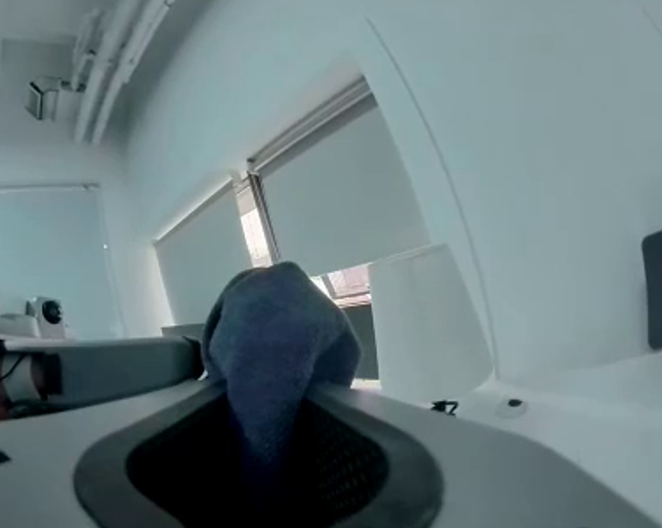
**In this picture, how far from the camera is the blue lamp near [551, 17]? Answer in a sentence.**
I don't see a blue lamp.

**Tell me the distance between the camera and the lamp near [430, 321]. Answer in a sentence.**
From the viewpoint of this photo, the lamp near [430, 321] is 326 mm away.

